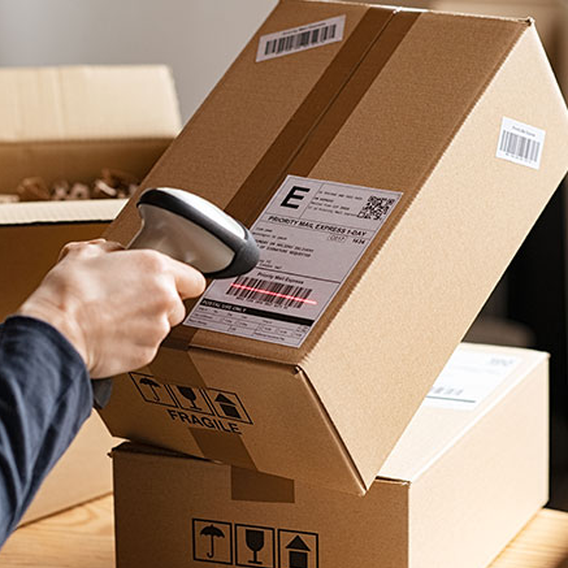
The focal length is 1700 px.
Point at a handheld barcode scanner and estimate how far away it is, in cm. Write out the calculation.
Location: (189, 243)
Edges: (95, 404), (212, 204)
Span in the image = √((212 - 95)² + (404 - 204)²) = 232 px
Physical span ≈ 15.3 cm
Depth = focal length × physical span / span in the image = 1700 × 15.3 / 232 = 112.1 cm
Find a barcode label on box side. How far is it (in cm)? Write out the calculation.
Location: (295, 261)
Edges: (225, 332), (368, 189)
Span in the image = √((368 - 225)² + (332 - 189)²) = 202 px
Physical span ≈ 14.4 cm
Depth = focal length × physical span / span in the image = 1700 × 14.4 / 202 = 121.2 cm
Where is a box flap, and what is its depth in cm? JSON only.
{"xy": [29, 104], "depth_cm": 181.8}
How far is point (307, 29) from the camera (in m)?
1.353
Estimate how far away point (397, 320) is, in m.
1.206
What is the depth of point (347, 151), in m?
1.255
